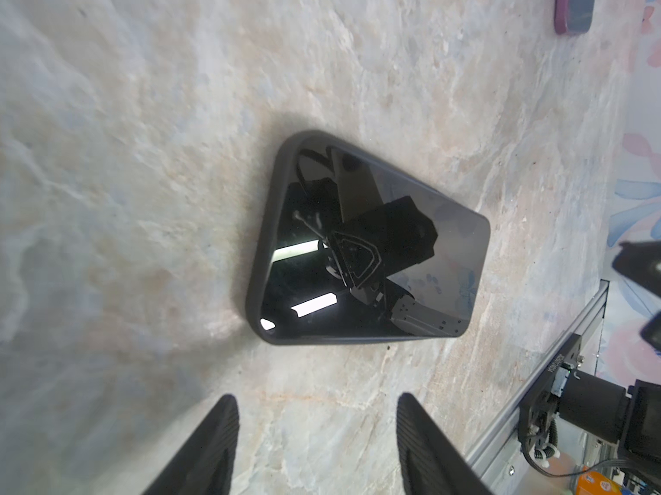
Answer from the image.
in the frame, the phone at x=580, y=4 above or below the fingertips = above
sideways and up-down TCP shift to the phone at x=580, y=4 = 223 mm right and 146 mm up
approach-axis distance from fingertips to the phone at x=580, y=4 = 236 mm
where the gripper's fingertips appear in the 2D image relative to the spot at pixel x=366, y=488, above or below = above
